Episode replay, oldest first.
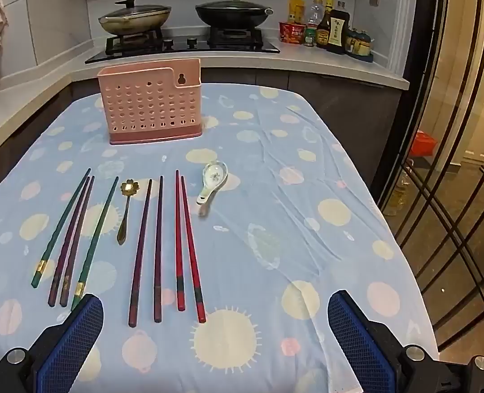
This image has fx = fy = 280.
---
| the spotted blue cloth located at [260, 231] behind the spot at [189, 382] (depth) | 5.7 inches |
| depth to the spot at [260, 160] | 19.0 inches |
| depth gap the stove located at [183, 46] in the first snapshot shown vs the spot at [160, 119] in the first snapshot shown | 19.7 inches |
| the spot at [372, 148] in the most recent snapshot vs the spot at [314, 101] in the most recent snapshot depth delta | 6.5 inches |
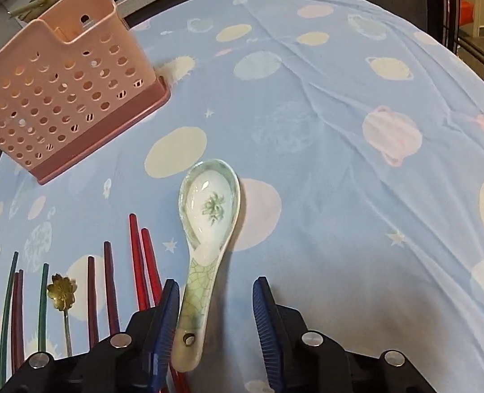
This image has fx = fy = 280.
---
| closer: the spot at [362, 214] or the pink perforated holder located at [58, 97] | the spot at [362, 214] |
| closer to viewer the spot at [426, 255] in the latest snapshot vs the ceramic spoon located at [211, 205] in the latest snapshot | the spot at [426, 255] in the latest snapshot |
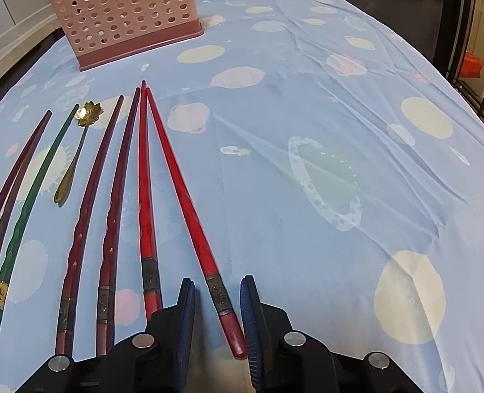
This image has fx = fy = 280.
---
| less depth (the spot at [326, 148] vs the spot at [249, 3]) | the spot at [326, 148] |
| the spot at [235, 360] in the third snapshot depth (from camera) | 4.1 inches |
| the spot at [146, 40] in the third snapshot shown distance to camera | 12.5 inches |
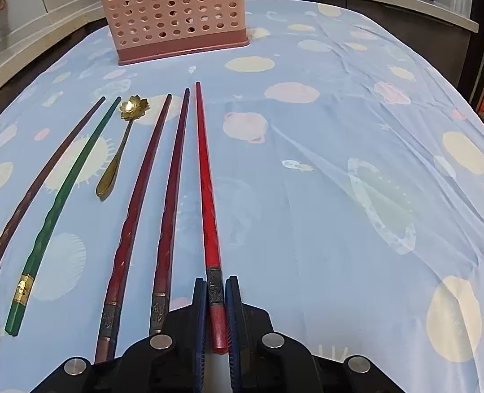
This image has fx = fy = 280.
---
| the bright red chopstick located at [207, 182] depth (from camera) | 6.6 inches |
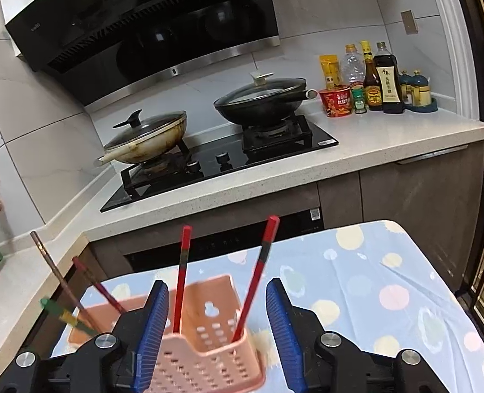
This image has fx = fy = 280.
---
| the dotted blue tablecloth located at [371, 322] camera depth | 12.4 inches |
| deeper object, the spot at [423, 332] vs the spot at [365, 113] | the spot at [365, 113] |
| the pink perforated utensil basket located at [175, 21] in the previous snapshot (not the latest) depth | 12.0 inches |
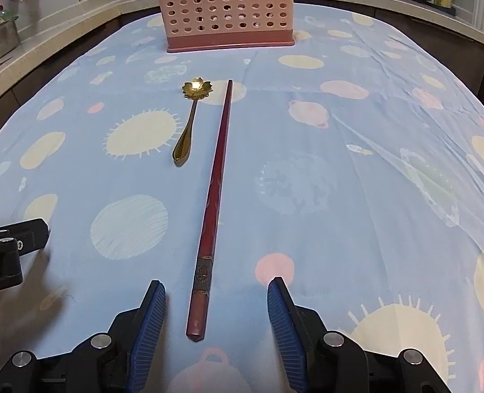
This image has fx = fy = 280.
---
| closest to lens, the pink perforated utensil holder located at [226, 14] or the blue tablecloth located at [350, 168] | the blue tablecloth |
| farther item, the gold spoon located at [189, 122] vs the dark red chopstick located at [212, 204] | the gold spoon |
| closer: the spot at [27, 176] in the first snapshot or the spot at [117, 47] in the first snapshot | the spot at [27, 176] in the first snapshot |
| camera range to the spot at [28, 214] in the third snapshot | 6.6 inches |
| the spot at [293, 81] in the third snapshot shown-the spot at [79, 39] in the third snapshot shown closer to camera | the spot at [293, 81] in the third snapshot shown |
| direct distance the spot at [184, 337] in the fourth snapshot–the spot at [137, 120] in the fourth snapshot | 7.9 inches |
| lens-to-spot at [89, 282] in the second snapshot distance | 6.5 inches |
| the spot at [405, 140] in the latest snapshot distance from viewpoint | 7.8 inches |
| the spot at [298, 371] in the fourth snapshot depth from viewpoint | 2.3 inches |
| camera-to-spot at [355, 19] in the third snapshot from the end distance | 18.0 inches |
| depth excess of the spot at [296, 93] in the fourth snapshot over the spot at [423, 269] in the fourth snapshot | 4.5 inches |
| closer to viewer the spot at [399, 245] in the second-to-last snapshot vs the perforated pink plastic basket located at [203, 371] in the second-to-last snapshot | the perforated pink plastic basket located at [203, 371] in the second-to-last snapshot |
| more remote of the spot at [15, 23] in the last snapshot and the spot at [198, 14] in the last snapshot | the spot at [15, 23] in the last snapshot |
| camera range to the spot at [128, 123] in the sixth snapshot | 8.9 inches |
